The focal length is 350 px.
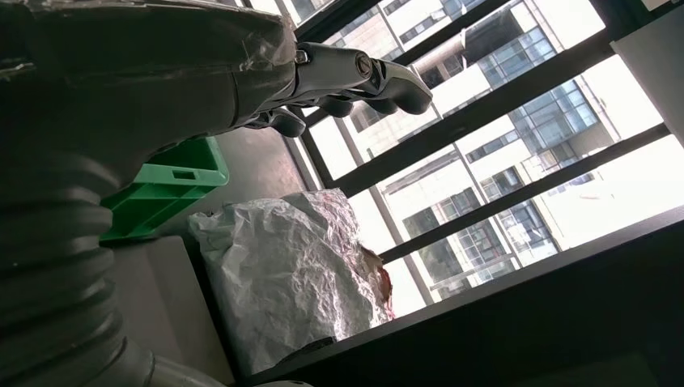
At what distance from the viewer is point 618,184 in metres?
2.25

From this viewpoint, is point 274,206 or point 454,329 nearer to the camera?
point 454,329

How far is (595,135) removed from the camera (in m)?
2.29

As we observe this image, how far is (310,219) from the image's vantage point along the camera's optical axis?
1.620 ft

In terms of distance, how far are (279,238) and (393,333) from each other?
230mm

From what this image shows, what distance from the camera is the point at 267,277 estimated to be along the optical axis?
0.39 metres

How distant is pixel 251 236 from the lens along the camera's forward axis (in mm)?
408

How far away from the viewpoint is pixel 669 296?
172 mm

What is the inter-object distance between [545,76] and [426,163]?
39.36 inches

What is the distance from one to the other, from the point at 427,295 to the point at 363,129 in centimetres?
145.7

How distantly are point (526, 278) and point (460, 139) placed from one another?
2598 millimetres

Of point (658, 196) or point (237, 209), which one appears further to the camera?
point (658, 196)

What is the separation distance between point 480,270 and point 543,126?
1128 millimetres

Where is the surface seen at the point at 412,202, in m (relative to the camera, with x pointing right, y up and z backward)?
(0.571, -0.069, -2.814)

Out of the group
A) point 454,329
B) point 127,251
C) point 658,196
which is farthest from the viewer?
point 658,196

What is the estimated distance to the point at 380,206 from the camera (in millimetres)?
2886

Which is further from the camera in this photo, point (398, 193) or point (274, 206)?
point (398, 193)

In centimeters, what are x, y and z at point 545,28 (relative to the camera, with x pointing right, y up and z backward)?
(139.1, 112.4, -234.1)

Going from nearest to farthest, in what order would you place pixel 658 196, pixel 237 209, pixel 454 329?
pixel 454 329 → pixel 237 209 → pixel 658 196

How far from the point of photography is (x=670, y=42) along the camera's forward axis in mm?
2052

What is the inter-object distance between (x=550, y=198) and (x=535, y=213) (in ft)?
0.47

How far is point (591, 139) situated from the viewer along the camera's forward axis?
7.565 ft

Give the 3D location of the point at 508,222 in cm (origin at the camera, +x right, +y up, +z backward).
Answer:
(122.5, -21.1, -253.1)
